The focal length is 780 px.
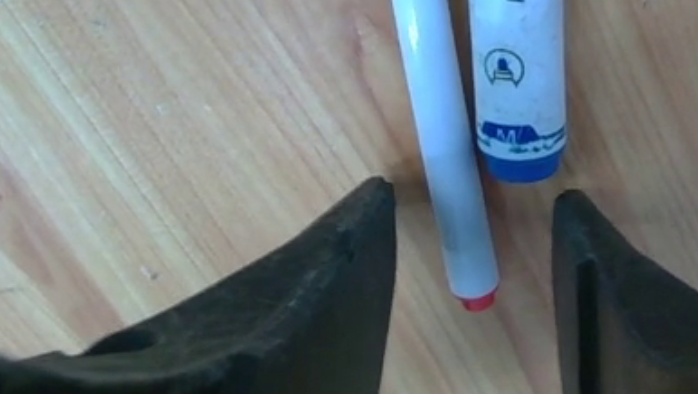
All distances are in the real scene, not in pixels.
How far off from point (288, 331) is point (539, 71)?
0.060 m

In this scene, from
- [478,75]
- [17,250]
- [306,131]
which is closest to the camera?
[478,75]

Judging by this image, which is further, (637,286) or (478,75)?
(478,75)

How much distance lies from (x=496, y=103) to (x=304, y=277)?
1.77 inches

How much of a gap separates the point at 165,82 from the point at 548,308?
8.8 centimetres

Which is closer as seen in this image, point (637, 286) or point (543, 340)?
point (637, 286)

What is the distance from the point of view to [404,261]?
0.540ft

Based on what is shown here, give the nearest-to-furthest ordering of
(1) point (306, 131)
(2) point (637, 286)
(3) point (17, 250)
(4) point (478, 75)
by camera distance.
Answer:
(2) point (637, 286)
(4) point (478, 75)
(1) point (306, 131)
(3) point (17, 250)

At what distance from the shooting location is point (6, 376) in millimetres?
45

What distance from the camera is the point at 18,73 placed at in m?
0.161

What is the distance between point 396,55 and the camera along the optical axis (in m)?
0.139

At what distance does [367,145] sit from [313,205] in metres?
0.019

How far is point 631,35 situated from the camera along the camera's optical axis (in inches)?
4.93

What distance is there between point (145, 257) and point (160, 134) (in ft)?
0.103

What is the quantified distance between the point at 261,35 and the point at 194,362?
3.37 inches

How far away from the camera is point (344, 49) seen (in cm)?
14.1

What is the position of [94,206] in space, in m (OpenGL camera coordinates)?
(-0.051, -0.001, -0.175)

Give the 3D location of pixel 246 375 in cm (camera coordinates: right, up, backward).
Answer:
(-0.8, -1.5, -7.1)

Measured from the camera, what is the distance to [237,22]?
14.3 centimetres

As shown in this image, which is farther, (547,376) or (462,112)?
(547,376)

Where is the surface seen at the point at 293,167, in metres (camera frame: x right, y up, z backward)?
(-0.010, 0.006, -0.157)

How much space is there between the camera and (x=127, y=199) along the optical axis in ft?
0.563

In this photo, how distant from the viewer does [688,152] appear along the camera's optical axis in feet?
0.440
